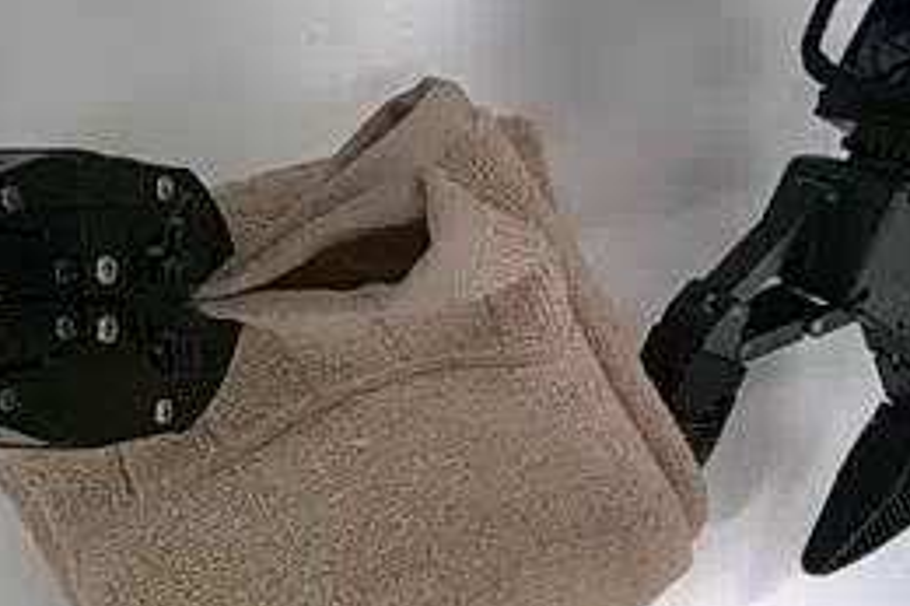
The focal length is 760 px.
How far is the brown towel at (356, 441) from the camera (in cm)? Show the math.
True size: about 18.3 cm
Opposite edges: (69, 590), (610, 310)
Apparent size = sqrt((610 - 69)^2 + (590 - 310)^2) = 609 px
Distance = focal length * true size / apparent size = 760 * 18.3 / 609 = 22.8 cm
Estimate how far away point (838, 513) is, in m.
0.310
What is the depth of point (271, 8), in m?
0.263
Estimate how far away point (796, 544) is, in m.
0.355
